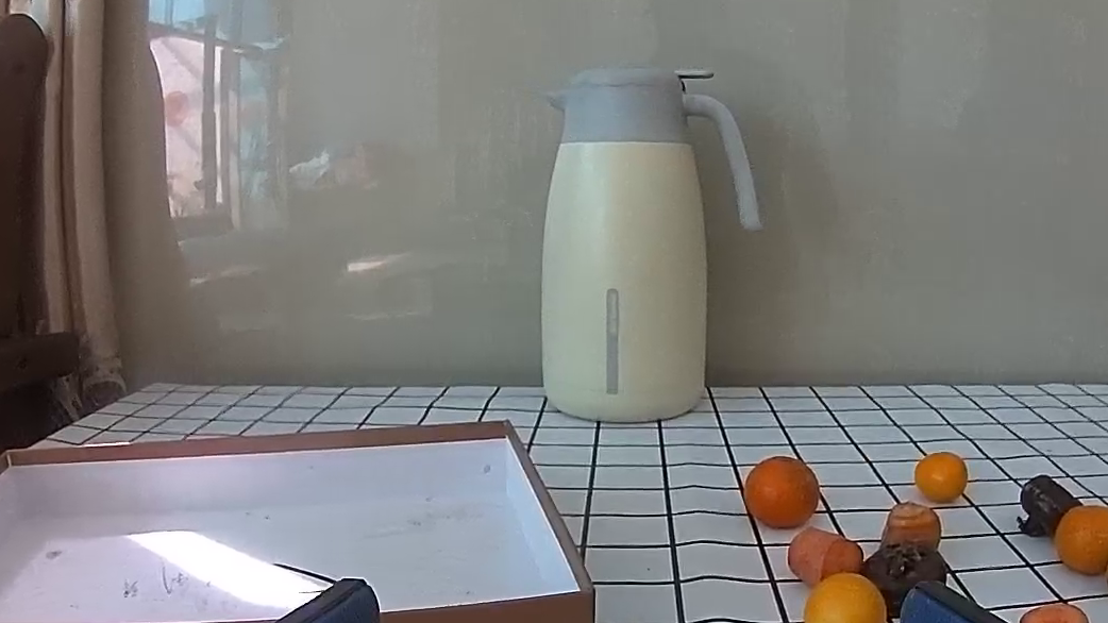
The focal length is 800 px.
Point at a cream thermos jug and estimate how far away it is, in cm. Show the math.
Position in the image: (622, 230)
Edge pixels: (643, 419), (659, 69)
Size in the image = sqrt((659 - 643)^2 + (419 - 69)^2) = 350 px
True size ≈ 26.5 cm
Depth = focal length * true size / size in the image = 800 * 26.5 / 350 = 60.6 cm
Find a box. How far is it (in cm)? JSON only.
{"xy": [120, 546], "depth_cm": 36.2}
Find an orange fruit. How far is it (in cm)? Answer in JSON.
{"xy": [846, 609], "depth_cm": 30.1}
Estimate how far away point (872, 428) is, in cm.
59.7
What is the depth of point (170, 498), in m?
0.407
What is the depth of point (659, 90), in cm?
56.2
